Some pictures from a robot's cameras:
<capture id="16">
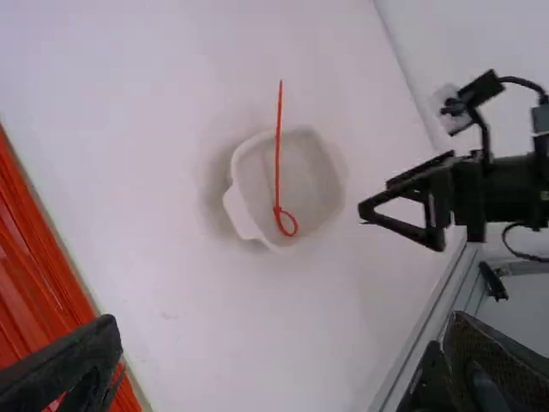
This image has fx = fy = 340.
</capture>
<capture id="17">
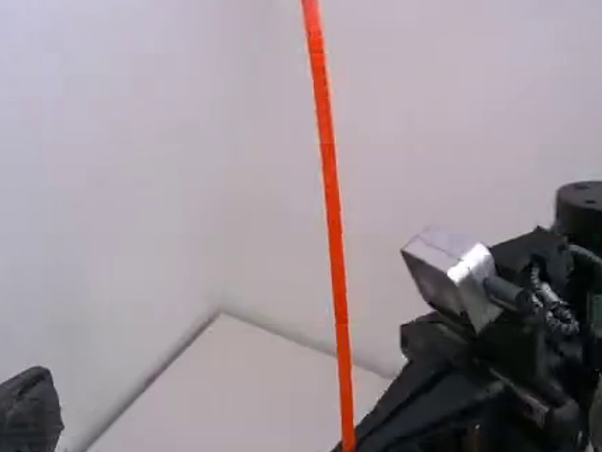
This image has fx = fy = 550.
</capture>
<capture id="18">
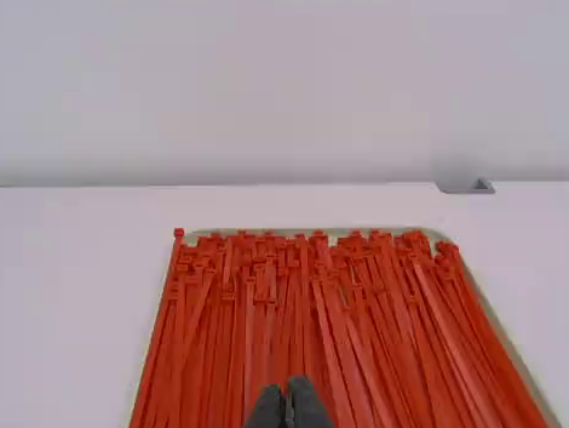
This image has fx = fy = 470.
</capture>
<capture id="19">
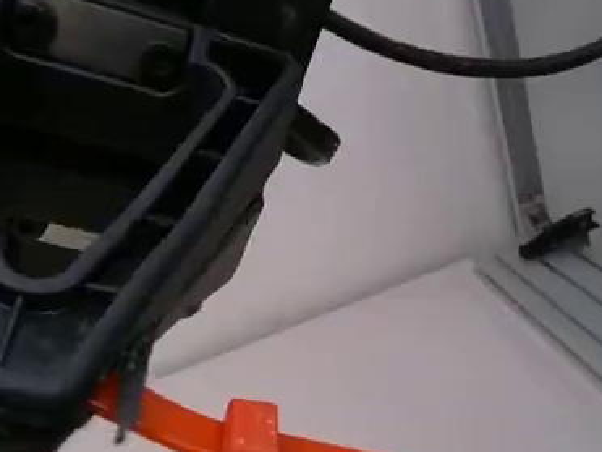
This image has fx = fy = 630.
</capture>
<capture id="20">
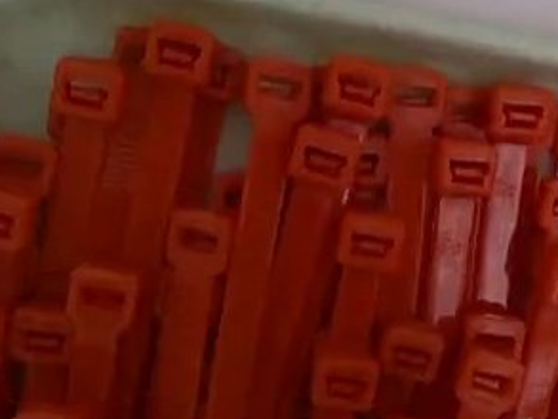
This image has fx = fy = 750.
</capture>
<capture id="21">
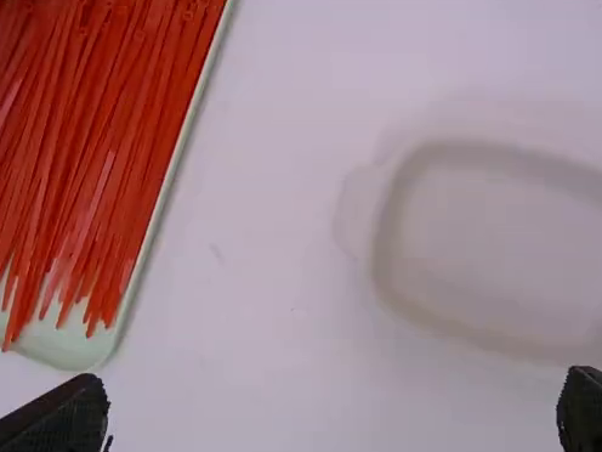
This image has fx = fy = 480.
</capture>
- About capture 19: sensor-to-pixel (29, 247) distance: 13.0 cm
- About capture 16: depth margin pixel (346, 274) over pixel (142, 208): 19.0 cm
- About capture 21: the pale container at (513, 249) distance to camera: 33.1 cm
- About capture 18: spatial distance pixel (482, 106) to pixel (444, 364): 35.7 cm
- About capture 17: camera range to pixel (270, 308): 110.8 cm
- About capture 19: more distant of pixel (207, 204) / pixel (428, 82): pixel (428, 82)
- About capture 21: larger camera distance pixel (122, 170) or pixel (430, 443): pixel (122, 170)
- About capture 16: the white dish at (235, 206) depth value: 35.3 cm
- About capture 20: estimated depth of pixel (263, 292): 10.9 cm
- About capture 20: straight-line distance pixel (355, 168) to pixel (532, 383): 4.3 cm
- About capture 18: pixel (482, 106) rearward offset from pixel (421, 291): 17.9 cm
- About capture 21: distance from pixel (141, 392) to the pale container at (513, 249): 29.5 cm
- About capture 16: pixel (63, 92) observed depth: 30.3 cm
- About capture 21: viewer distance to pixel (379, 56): 36.7 cm
